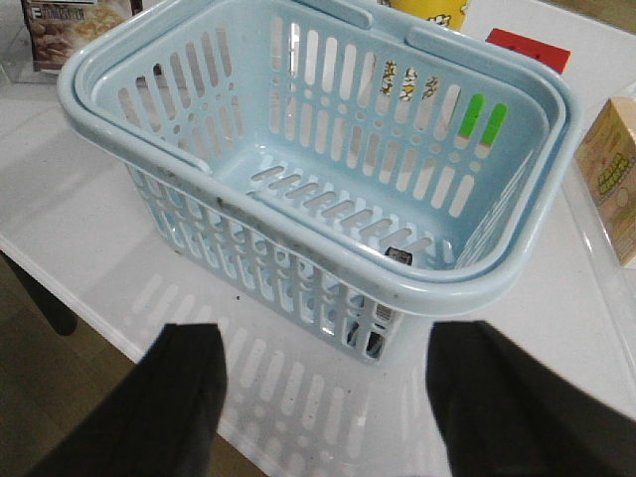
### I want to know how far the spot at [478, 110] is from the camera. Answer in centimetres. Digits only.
47.4

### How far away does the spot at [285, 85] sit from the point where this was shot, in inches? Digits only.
18.8

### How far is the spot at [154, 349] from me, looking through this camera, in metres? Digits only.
0.101

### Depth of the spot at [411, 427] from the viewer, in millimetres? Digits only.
379

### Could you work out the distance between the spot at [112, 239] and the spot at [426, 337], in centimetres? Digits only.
30.4

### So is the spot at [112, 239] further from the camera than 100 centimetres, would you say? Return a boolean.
false

